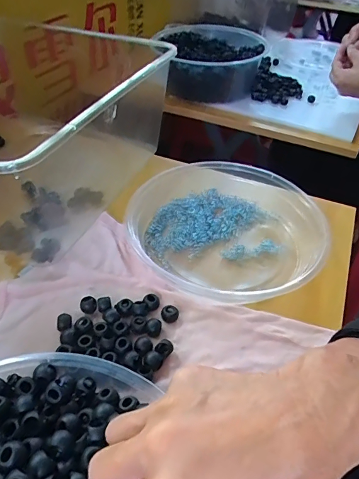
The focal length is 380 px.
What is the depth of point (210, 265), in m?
0.399
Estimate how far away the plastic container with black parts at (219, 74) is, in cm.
80.8
